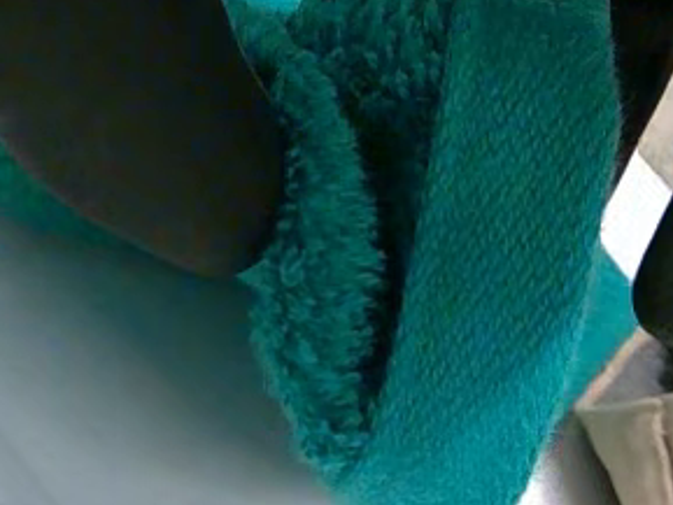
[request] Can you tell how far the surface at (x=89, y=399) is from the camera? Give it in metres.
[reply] Around 0.175 metres.
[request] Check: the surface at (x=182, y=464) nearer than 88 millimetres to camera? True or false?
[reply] False.
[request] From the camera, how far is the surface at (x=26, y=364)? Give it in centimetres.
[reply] Around 17.1 centimetres.
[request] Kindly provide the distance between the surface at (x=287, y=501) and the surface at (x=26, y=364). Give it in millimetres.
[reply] Around 59 millimetres.
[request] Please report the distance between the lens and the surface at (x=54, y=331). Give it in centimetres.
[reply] Around 18.0 centimetres.
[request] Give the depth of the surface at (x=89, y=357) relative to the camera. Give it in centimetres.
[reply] Around 18.1 centimetres.
